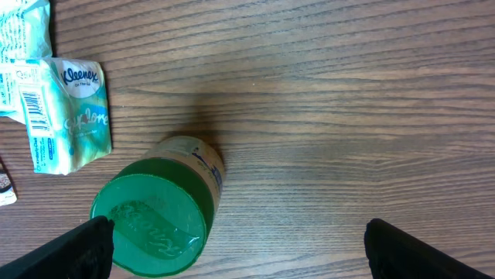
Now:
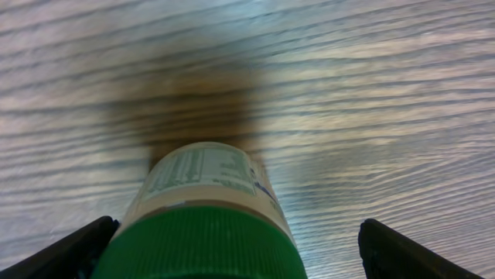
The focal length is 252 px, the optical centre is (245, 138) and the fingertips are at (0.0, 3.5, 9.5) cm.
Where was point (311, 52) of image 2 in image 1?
[343, 73]
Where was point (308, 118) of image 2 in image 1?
[337, 116]
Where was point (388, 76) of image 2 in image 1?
[395, 93]
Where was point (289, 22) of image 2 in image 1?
[330, 54]
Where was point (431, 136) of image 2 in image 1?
[426, 137]
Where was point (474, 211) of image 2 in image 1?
[460, 201]
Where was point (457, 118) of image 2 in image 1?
[445, 127]
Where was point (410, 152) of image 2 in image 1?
[409, 147]
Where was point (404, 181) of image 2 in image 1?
[404, 169]
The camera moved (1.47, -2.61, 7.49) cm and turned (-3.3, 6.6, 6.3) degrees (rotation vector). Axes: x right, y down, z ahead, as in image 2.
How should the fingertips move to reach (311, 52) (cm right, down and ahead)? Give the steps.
Match in image 1: (343, 73)
Lens distortion: small
Without the rotation = (343, 73) rotated by (3.3, -6.6, -6.3) degrees = (304, 51)
Parallax in x = 304 - 311 = -7 px, too small to triangulate
Depth by eye: about 12.2 cm
Right of the camera = (x - centre x) * depth / focal length = (311 - 245) * 12.2 / 252 = 3.2 cm
Down from the camera = (y - centre y) * depth / focal length = (52 - 138) * 12.2 / 252 = -4.2 cm
From the fingertips = (right, down, depth) - fingertips = (3.2, -4.2, 12.2) - (0.0, 3.5, 9.5) = (3.2, -7.7, 2.7) cm
Is that point where the fingertips would close? no
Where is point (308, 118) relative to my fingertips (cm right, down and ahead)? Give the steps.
Match in image 1: (337, 116)
Lens distortion: small
Without the rotation = (337, 116) rotated by (3.3, -6.6, -6.3) degrees = (302, 94)
Parallax in y = 94 - 118 = -24 px
Pixels from centre = 94 - 138 = -44 px
Depth = (focal length * move down - pixels from centre * move ahead) / parallax = (252 * (-2.61) - (-44) * 7.49) / (-24) = (-657.72 - (-329.56)) / (-24) = -328.16 / (-24) = 13.7 cm
Right of the camera = (x - centre x) * depth / focal length = (308 - 245) * 13.7 / 252 = 3.4 cm
Down from the camera = (y - centre y) * depth / focal length = (118 - 138) * 13.7 / 252 = -1.1 cm
From the fingertips = (right, down, depth) - fingertips = (3.4, -1.1, 13.7) - (0.0, 3.5, 9.5) = (3.4, -4.6, 4.2) cm
Is that point where the fingertips would close? no
